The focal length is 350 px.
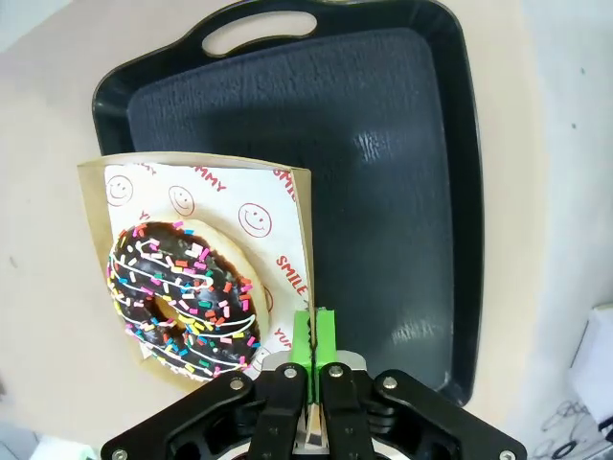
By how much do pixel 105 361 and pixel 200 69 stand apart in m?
0.343

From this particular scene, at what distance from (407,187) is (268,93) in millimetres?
128

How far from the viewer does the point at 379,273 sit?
0.290 meters

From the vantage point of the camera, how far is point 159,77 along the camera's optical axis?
23.5 centimetres

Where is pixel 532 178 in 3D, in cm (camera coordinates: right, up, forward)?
(19.1, 5.1, 25.7)

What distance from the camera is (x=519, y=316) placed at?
1.011ft

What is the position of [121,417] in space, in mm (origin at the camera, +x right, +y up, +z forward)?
(-268, -253, 394)

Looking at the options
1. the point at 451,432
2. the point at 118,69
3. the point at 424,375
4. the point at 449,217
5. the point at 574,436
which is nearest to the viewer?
the point at 451,432

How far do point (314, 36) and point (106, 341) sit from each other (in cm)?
37.3

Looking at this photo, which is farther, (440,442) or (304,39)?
(304,39)

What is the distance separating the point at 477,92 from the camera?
0.234 meters

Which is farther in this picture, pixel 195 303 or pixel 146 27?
pixel 146 27

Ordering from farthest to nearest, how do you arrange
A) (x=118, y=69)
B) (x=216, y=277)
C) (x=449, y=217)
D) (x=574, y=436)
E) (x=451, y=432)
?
(x=574, y=436) → (x=449, y=217) → (x=118, y=69) → (x=216, y=277) → (x=451, y=432)

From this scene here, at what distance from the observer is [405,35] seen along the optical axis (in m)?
0.222

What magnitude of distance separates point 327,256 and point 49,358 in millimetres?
414

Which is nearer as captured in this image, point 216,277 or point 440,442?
point 440,442

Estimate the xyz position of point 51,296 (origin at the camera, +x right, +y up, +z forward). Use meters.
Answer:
(-0.302, -0.068, 0.322)

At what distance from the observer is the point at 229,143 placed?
256 mm

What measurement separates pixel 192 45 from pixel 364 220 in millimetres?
188

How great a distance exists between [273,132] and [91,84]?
0.555ft

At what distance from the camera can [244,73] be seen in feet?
0.774

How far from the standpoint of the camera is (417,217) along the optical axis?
0.271 metres

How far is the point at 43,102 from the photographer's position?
0.240m
